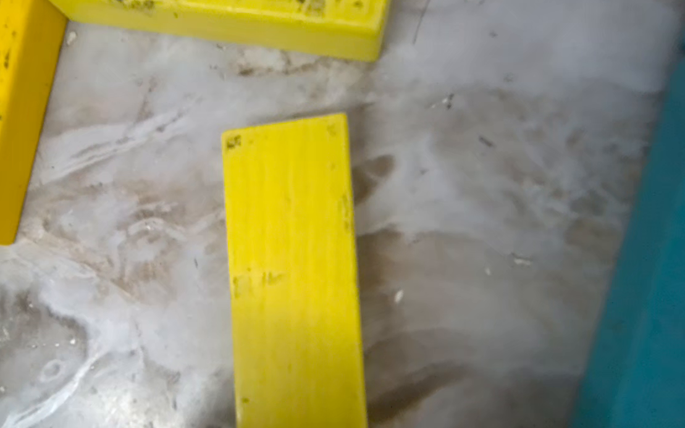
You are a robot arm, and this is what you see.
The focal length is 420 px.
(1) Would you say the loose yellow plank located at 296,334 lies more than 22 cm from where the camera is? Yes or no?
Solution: no
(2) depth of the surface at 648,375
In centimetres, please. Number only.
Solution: 8.6
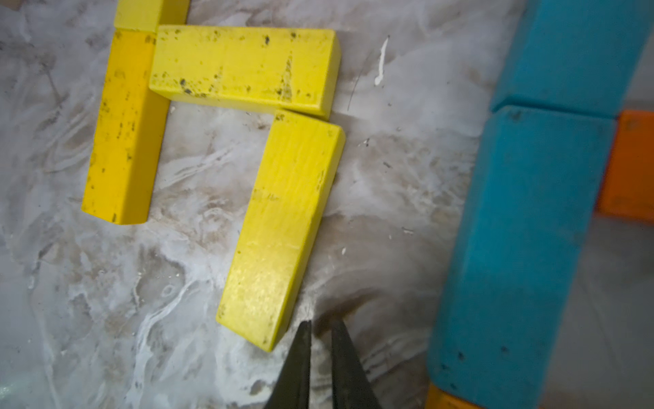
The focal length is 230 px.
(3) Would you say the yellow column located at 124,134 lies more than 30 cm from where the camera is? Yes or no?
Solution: no
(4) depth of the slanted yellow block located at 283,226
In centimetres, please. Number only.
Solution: 9.2
